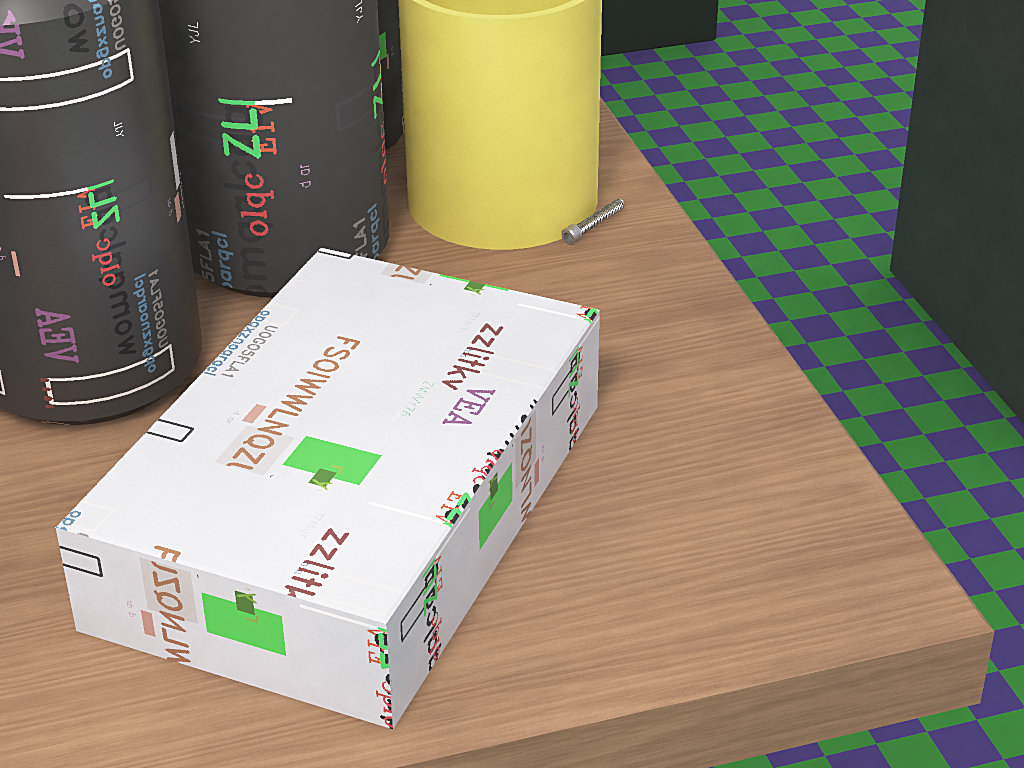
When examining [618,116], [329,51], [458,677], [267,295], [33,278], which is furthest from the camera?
[618,116]

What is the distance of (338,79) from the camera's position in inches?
21.80

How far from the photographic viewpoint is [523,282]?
1.973ft

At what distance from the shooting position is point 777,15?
9.699 ft

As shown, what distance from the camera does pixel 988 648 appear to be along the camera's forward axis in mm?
473

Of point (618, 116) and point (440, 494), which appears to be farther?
point (618, 116)

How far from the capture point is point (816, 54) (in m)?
2.841

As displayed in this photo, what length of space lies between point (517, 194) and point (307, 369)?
0.134 metres

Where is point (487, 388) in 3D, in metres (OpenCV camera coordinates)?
(-0.007, 0.001, 0.492)

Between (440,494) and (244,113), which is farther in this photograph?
(244,113)

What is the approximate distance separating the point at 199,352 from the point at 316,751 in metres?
0.163

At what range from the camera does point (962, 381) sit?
84.32 inches

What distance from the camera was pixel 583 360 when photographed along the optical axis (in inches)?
20.48

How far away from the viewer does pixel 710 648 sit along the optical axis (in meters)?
0.463

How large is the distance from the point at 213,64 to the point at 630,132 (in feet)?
6.992

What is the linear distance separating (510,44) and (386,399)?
0.143 meters

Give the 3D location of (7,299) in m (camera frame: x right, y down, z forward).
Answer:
(-0.140, -0.023, 0.509)
